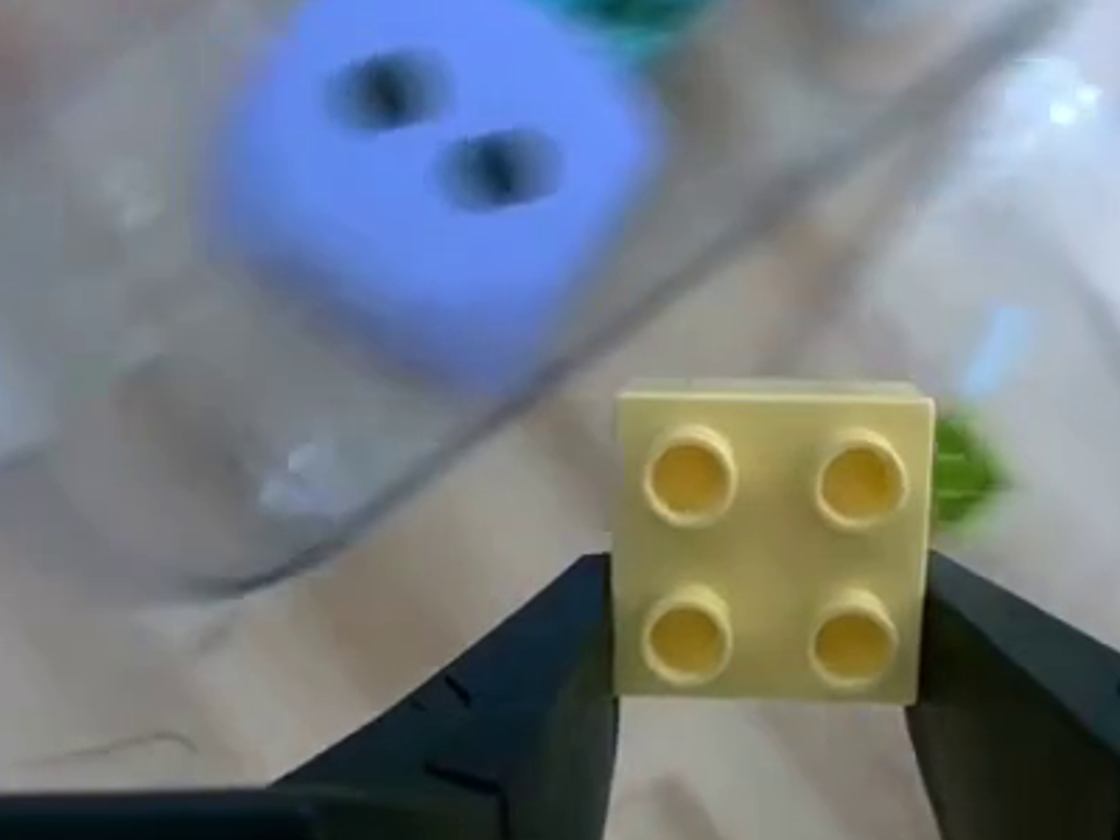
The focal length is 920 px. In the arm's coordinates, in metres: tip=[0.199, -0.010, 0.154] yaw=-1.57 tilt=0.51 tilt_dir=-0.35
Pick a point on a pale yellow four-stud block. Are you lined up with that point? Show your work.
Pale yellow four-stud block: at (774, 541)
Spot straight below the gripper: (777, 605)
Gap right in the image ≈ -0.006 m
Gap up in the image ≈ 0.007 m
Image right, in the arm's axes = (cos(yaw), sin(yaw)) = (cos(-1.57), sin(-1.57)) = (0.001, -1.000)
Image up, in the arm's axes = (-sin(yaw), cos(yaw)) = (1.000, 0.001)
Move = gap right × image right + gap up × image up = -0.006 × (0.001, -1.000) + 0.007 × (1.000, 0.001) = (0.007, 0.006) m
Target = tip + move = (0.199, -0.010) + (0.007, 0.006) = (0.206, -0.004) m
Length of the move = √(0.007² + 0.006²) = 0.009 m
Lined up (within 0.02 m)? 0.009 < 0.02, so yes
